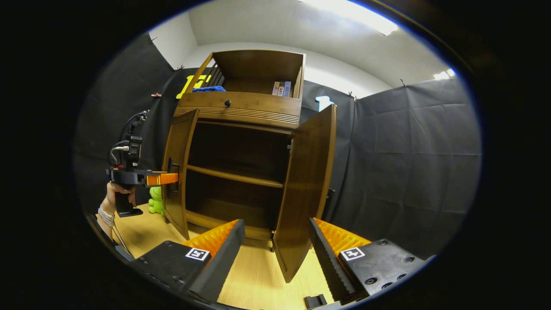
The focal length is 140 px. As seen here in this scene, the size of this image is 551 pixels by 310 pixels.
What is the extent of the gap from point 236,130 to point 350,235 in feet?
2.177

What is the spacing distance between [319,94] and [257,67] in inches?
28.12

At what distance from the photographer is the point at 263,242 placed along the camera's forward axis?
62.8cm

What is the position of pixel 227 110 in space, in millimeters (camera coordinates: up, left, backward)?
(230, 212, -534)

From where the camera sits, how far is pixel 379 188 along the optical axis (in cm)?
78.6

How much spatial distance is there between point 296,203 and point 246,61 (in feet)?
3.405

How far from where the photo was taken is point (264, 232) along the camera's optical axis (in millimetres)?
613

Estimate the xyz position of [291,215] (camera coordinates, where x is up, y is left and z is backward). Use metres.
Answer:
(-0.190, -0.044, -0.369)

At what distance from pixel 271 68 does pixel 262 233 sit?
1190 millimetres

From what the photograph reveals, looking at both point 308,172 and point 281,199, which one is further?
point 281,199

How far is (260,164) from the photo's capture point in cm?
94.3

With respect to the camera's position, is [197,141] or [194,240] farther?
[197,141]

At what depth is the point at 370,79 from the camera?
1.488m

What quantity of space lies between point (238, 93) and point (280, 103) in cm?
20.1

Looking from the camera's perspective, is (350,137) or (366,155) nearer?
(366,155)

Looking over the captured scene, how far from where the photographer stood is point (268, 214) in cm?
84.3

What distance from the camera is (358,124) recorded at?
3.755 ft

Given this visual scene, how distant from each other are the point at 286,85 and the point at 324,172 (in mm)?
831

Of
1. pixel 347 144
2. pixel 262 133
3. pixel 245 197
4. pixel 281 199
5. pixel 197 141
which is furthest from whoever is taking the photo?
pixel 347 144

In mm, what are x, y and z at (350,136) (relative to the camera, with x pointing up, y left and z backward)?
(239, -728, -1203)

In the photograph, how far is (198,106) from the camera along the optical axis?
527 mm

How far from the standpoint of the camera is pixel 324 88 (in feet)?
4.110

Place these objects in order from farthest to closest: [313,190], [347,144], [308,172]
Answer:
[347,144] > [308,172] > [313,190]
